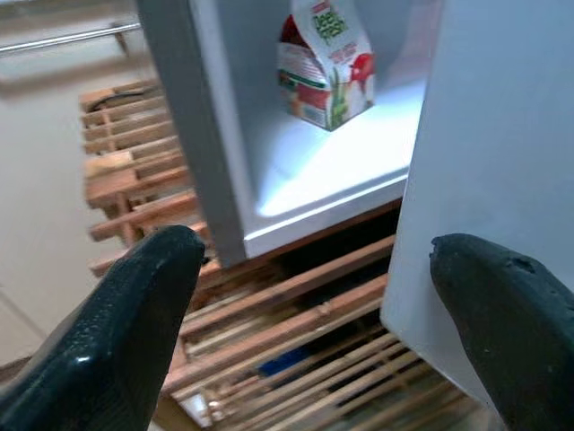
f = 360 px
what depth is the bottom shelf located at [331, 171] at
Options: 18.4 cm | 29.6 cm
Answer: 29.6 cm
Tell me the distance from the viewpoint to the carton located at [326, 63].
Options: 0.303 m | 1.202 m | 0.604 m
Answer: 0.303 m
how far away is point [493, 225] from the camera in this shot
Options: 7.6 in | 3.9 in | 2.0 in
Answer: 3.9 in
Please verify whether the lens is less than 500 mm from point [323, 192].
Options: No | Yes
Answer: Yes
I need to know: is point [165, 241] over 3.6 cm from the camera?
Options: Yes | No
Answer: Yes
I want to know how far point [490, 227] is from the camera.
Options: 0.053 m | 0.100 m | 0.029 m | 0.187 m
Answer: 0.100 m
